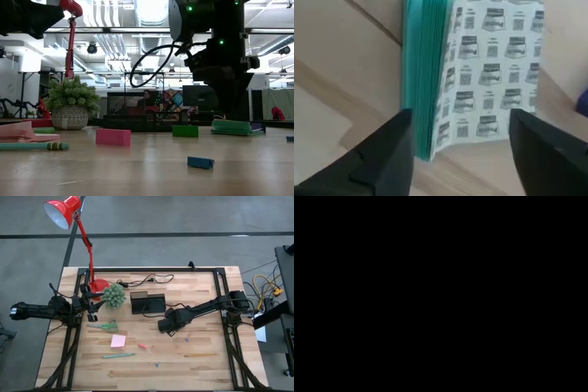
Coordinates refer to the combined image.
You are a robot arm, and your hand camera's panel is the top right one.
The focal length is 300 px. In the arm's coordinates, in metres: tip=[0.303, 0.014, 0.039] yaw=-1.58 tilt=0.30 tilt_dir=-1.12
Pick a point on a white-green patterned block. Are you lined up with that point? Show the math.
White-green patterned block: pixel (479, 72)
Where the gripper would land: (445, 97)
Gap right in the picture ≈ 0.022 m
Gap up in the picture ≈ 0.007 m
Picture right, in the arm's axes = (cos(yaw), sin(yaw)) = (cos(-1.58), sin(-1.58)) = (-0.009, -1.000)
Picture up, in the arm's axes = (-sin(yaw), cos(yaw)) = (1.000, -0.009)
Move = gap right × picture right + gap up × picture up = 0.022 × (-0.009, -1.000) + 0.007 × (1.000, -0.009) = (0.007, -0.022) m
New position = tip + move = (0.303, 0.014) + (0.007, -0.022) = (0.310, -0.008) m
Distance to move = √(0.007² + (-0.022)²) = 0.023 m
Lined up (within 0.02 m)? 0.023 ≥ 0.02, so no
